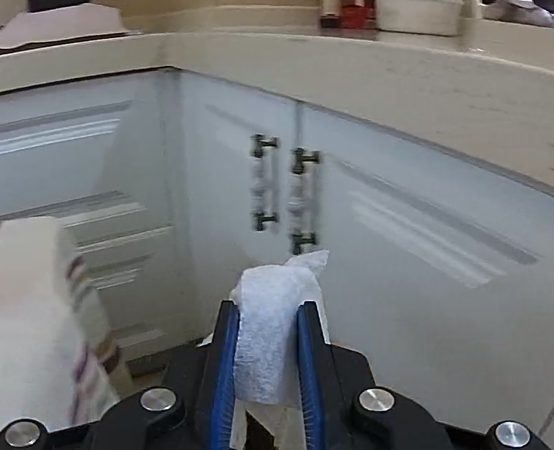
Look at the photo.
### Tell me the distance from the viewpoint to the surface at (x=448, y=10).
1) 13.2 inches
2) 28.8 inches
3) 62.6 inches
4) 6.1 inches
2

### If you stretched a string from the surface at (x=448, y=10) straight to the surface at (x=76, y=419), how long would it be?
1) 33.7 inches
2) 60.3 inches
1

### camera distance: the surface at (x=76, y=419) less than the surface at (x=550, y=263)?
1) No
2) Yes
1

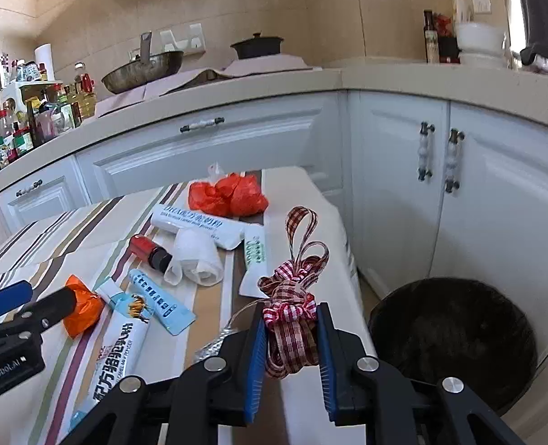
### Tell me the distance from the viewpoint to the surface at (x=70, y=305).
1) 5.6 inches
2) 2.8 inches
1

### If you stretched a string from the surface at (x=126, y=331) straight to the surface at (x=159, y=194), how long would it be?
1) 13.8 inches
2) 7.8 inches
3) 2.4 inches
4) 4.4 inches
1

### camera distance: the surface at (x=126, y=331) less than the surface at (x=196, y=171)?
1) No
2) Yes
2

